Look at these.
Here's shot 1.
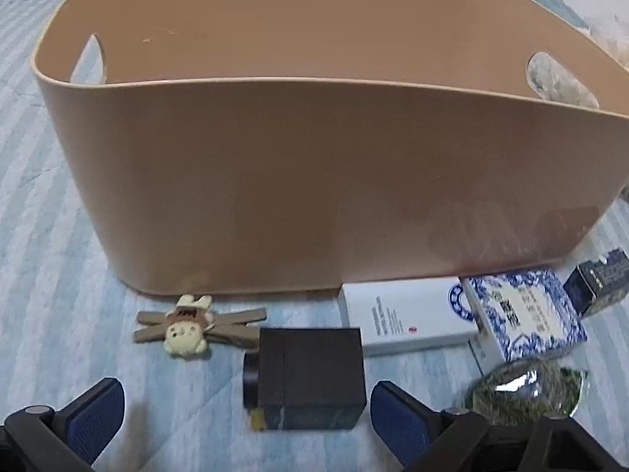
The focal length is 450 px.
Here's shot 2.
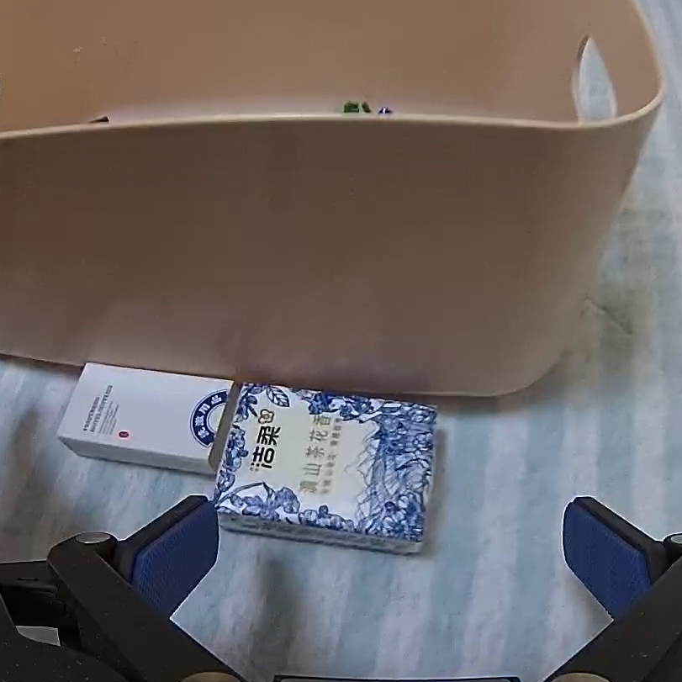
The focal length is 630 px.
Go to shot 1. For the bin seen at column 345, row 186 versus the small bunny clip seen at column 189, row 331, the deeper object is the small bunny clip.
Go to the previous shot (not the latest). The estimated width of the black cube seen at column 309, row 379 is 4.3 cm.
